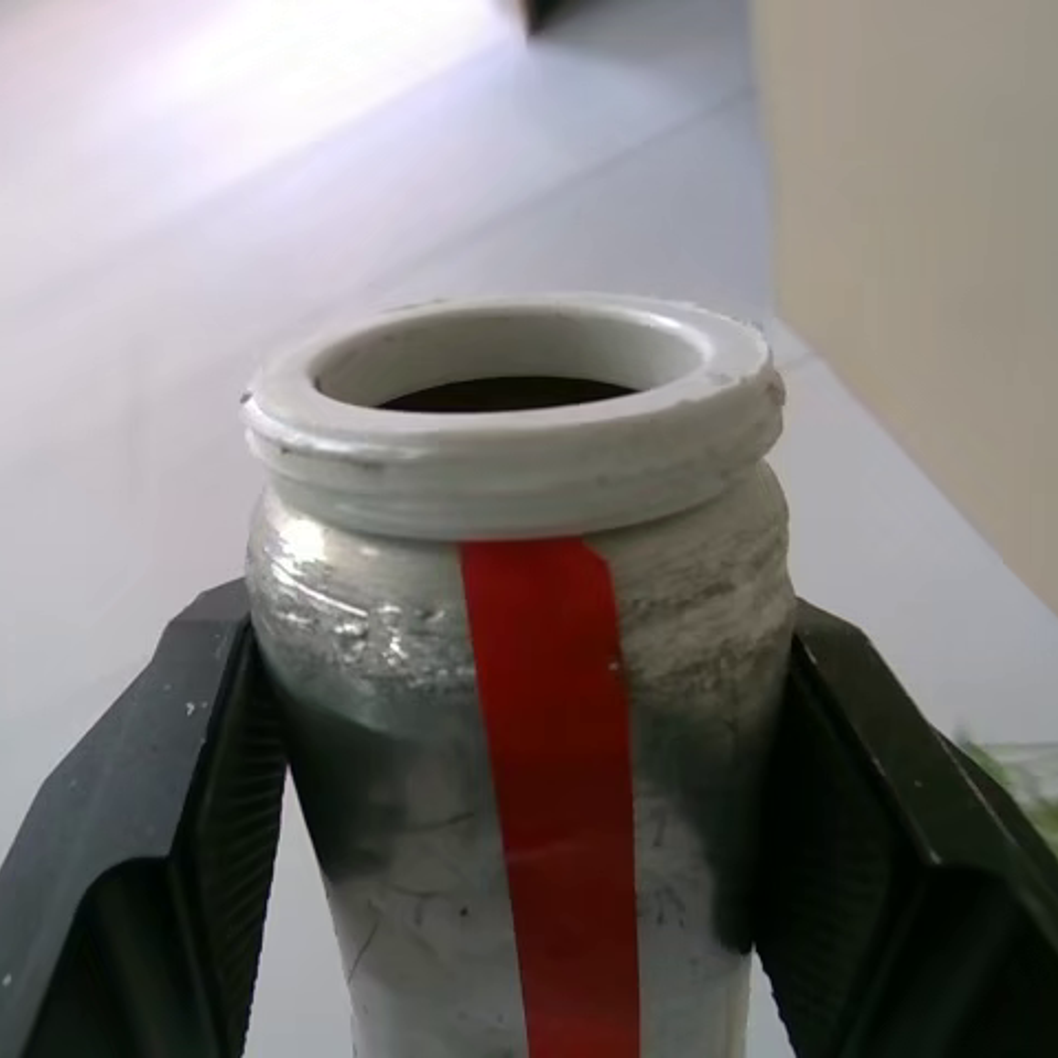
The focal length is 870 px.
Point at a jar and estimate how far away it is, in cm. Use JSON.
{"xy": [523, 600], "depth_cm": 5.9}
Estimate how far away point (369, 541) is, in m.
0.063
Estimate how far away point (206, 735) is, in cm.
6.5
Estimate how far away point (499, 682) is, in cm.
6.1
